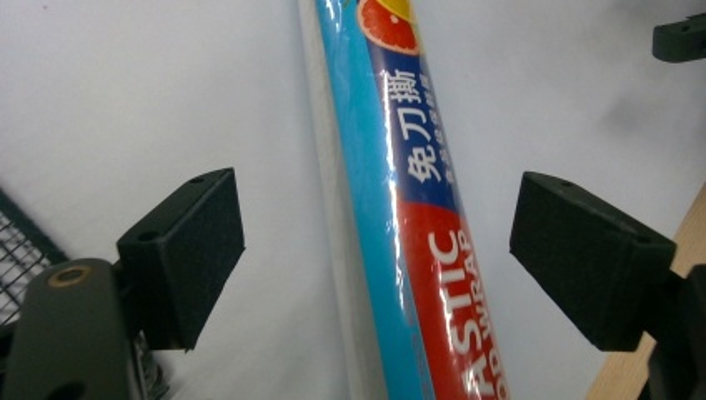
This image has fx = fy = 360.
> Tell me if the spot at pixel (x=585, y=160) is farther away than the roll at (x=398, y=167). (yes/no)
Yes.
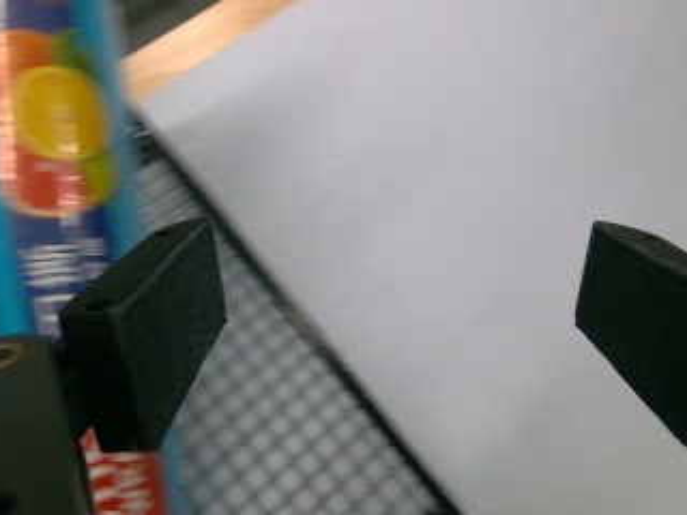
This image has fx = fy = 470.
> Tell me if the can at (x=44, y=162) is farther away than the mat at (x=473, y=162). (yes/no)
No.
